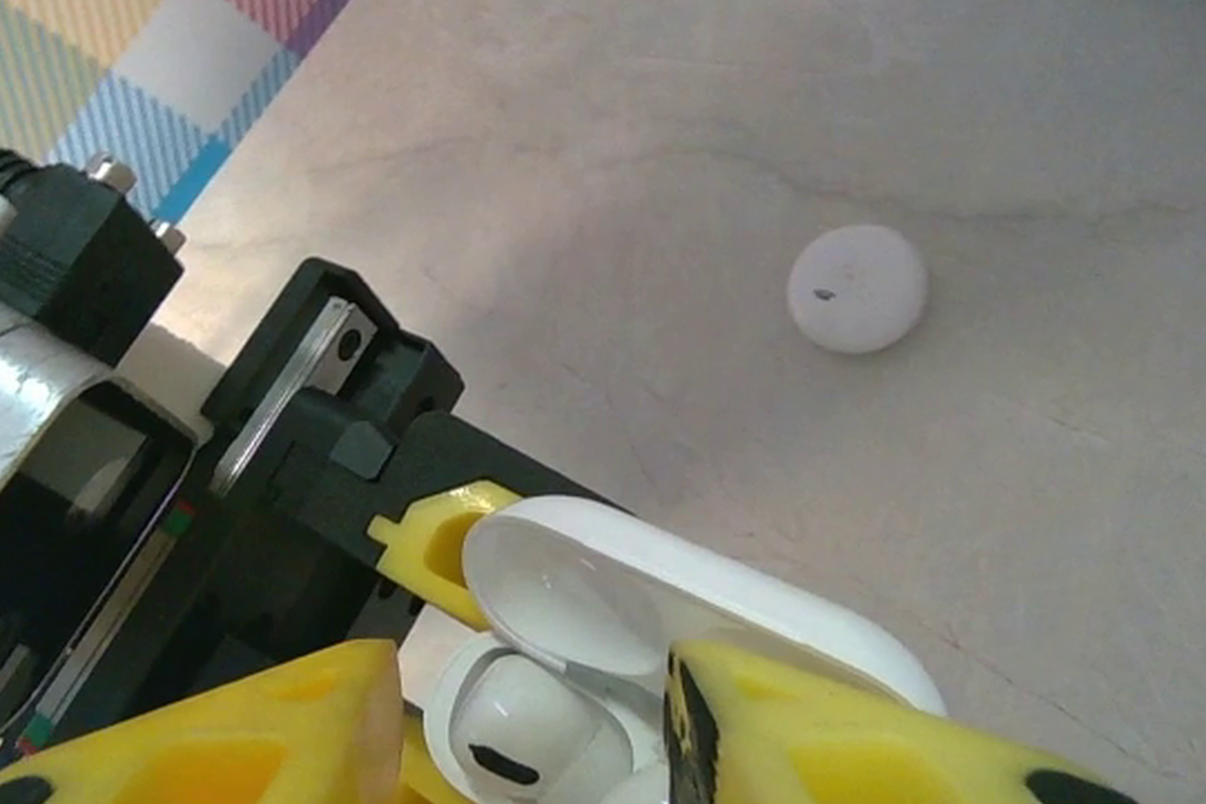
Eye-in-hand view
(1) Sorting the small white glossy plastic earbud located at (x=533, y=742) and the small white disc located at (x=859, y=277) by pixel row counted from the top, largest first, which ends up first in the list: the small white glossy plastic earbud located at (x=533, y=742) or the small white disc located at (x=859, y=277)?
Solution: The small white glossy plastic earbud.
(2) If the small white disc located at (x=859, y=277) tows the small white glossy plastic earbud located at (x=533, y=742) behind it, which way is the pair heading in the image, left or right?
Solution: Right.
(3) In pixel coordinates with the origin at the top-left and y increasing downward, which has the smaller y value: the small white glossy plastic earbud located at (x=533, y=742) or the small white disc located at (x=859, y=277)?
Solution: The small white disc.
(4) Looking through the back of a transparency of this image, is the small white disc located at (x=859, y=277) on the left or right of the small white glossy plastic earbud located at (x=533, y=742)?
Solution: Left.
(5) Suppose someone insists the small white disc located at (x=859, y=277) is not closer to the camera than the small white glossy plastic earbud located at (x=533, y=742). Are they right or wrong?
Solution: Right.
(6) Scanned at equal distance, which of the small white disc located at (x=859, y=277) or the small white glossy plastic earbud located at (x=533, y=742) would fill more pixels of a time-of-flight sensor's image?
Solution: The small white disc.
